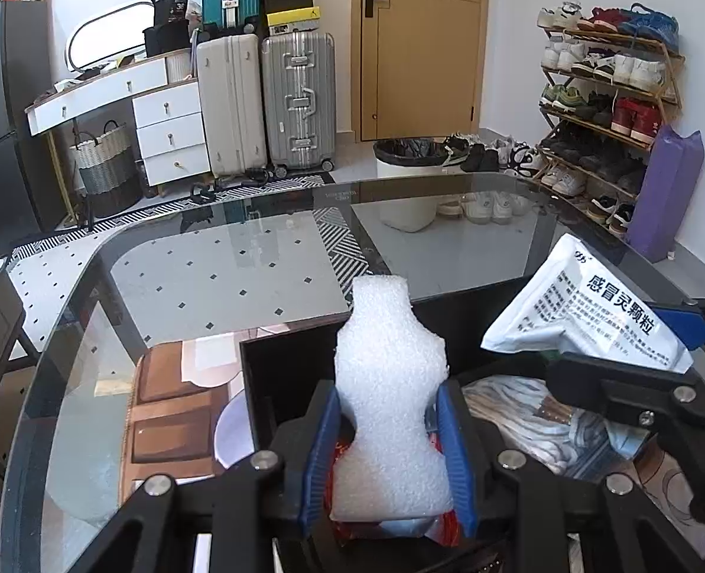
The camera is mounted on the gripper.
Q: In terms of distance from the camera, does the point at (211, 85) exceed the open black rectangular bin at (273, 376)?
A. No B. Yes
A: B.
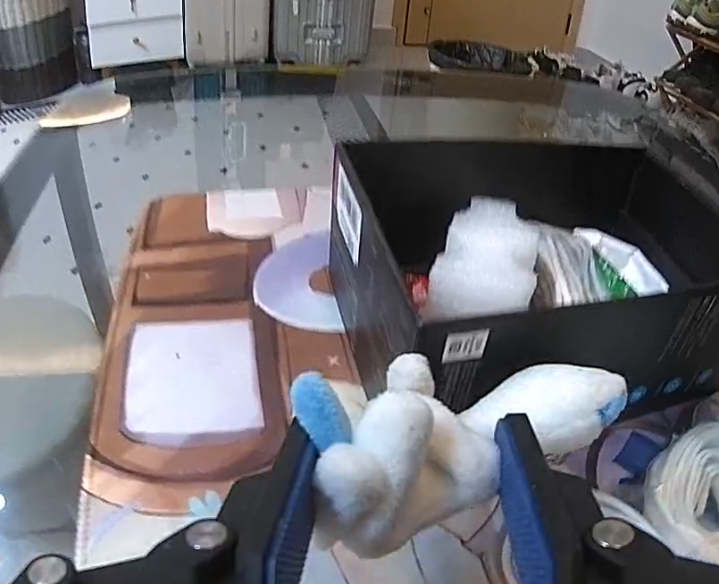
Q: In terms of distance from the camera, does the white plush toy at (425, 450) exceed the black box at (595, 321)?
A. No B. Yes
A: A.
